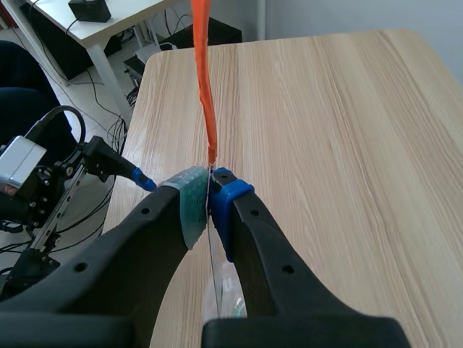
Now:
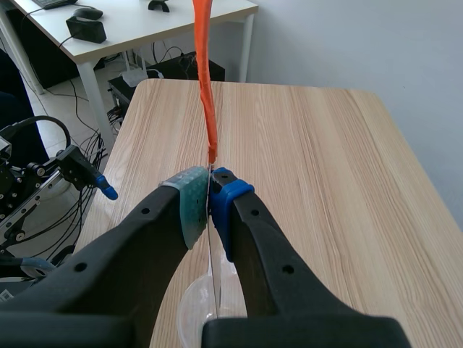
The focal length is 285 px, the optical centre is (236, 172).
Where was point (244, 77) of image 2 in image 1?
[262, 34]
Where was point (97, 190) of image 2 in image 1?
[118, 177]
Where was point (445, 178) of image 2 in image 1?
out of view
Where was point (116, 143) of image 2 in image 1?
[131, 127]
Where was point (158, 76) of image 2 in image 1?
[172, 48]
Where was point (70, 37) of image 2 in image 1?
[75, 20]
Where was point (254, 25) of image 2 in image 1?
out of view
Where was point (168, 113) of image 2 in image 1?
[182, 86]
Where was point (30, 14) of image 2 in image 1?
[35, 3]
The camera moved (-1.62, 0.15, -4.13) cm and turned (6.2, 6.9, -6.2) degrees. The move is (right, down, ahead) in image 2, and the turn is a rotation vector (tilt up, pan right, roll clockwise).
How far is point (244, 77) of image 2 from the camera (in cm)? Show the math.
Same point in image 1: (262, 34)
Lens distortion: small
Corrected for the turn = (262, 34) rotated by (-6.2, -6.9, 6.2) degrees = (240, 73)
Shift in x = 240 - 244 = -4 px, too small to triangulate
Estimated depth ~ 135.1 cm
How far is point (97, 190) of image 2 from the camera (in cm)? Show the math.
Same point in image 1: (118, 177)
Lens distortion: small
Corrected for the turn = (118, 177) rotated by (-6.2, -6.9, 6.2) degrees = (73, 194)
Shift in x = 73 - 97 = -24 px
Pixels from centre = 73 - 236 = -163 px
Depth = (focal length * move right - pixels from centre * move ahead) / shift = (285 * (-1.62) - (-163) * (-4.13)) / (-24) = (-461.7 - 673.19) / (-24) = -1134.89 / (-24) = 47.3 cm
